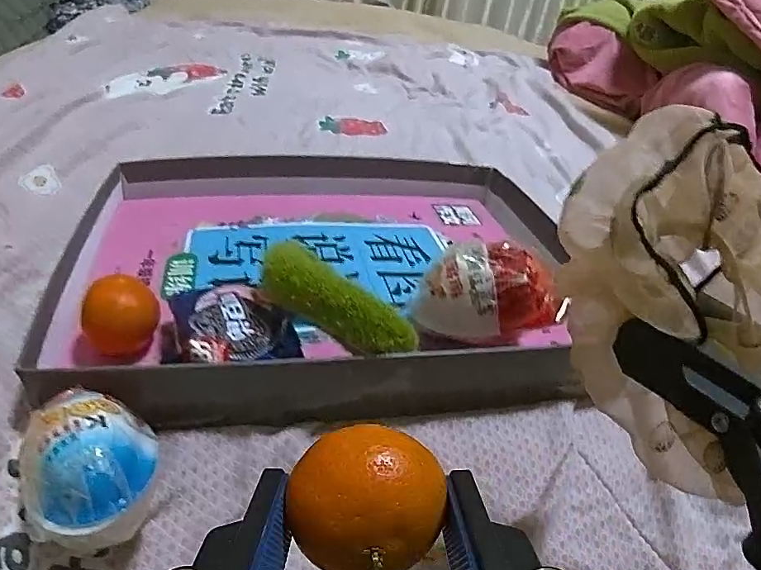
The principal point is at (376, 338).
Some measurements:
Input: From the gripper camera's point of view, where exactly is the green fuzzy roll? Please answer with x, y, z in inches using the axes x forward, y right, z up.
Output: 7.8, -1.1, 1.1
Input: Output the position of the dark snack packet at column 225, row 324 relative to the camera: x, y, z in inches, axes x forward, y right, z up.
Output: 8.2, -2.4, 0.5
